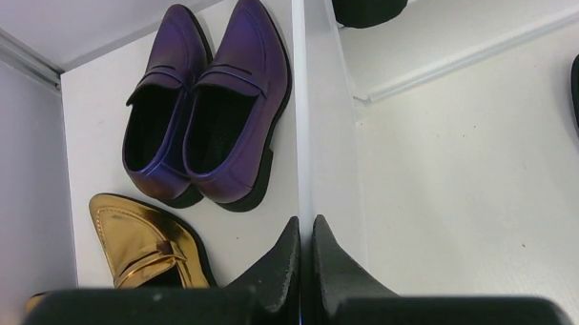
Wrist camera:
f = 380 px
[request] Cropping slivers off the image's lower edge, which object is lost sooner, the gold loafer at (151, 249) or the purple shoe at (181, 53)?
[reply] The gold loafer.
[request] If you spun the picture half a turn, which of the purple shoe or the gold loafer would sit lower in the frame?
[reply] The purple shoe.
[request] After spinning the image half a turn, is the gold loafer on the left-hand side?
[reply] No.
[request] After a horizontal flip of this photo, the gripper would be on which side of the gold loafer: right or left?
[reply] Left.
